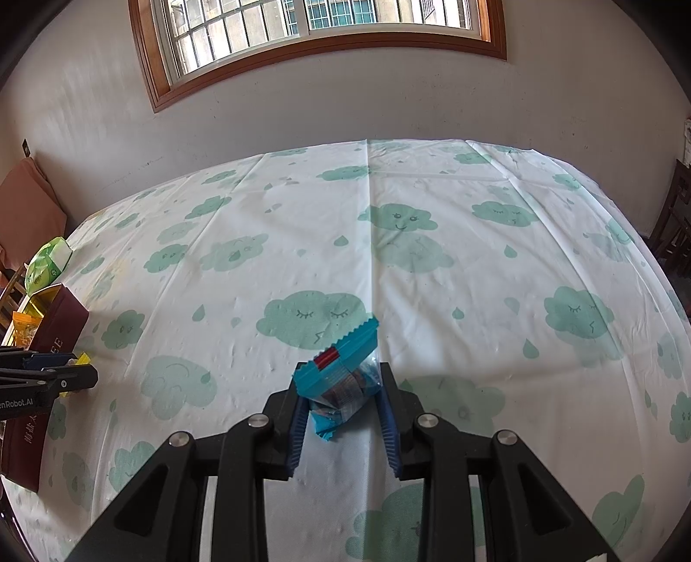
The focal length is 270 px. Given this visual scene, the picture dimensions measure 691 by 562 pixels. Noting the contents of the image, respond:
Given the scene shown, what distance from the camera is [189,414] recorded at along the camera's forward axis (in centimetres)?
12.0

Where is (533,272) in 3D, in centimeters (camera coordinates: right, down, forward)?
(14.0, -0.9, 16.4)

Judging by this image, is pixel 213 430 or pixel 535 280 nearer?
pixel 213 430

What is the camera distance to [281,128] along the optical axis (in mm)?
956

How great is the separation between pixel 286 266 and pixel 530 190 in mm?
289

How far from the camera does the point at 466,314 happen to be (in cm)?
14.7

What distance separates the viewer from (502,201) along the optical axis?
234 millimetres

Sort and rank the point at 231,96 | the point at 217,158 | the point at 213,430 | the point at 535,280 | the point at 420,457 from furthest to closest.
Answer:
the point at 217,158
the point at 231,96
the point at 535,280
the point at 213,430
the point at 420,457

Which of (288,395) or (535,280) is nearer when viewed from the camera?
(288,395)

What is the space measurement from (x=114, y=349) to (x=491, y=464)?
0.262m

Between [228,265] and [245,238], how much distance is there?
3.6cm

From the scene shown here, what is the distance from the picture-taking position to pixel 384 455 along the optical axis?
10.0cm

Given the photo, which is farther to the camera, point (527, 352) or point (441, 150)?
point (441, 150)

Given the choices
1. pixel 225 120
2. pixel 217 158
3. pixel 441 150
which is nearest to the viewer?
pixel 441 150

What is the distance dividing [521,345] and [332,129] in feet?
3.460

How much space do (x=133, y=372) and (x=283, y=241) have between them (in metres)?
0.163

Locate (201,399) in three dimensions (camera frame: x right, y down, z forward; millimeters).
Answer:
(-84, 67, 127)

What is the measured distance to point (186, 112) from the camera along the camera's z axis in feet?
2.908

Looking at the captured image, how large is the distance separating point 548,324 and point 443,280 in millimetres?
79

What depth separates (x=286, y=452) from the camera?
2.47 inches

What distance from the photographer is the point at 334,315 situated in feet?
0.522

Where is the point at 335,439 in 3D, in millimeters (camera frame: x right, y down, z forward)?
(-4, 73, 108)

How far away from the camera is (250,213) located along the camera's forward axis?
0.267m
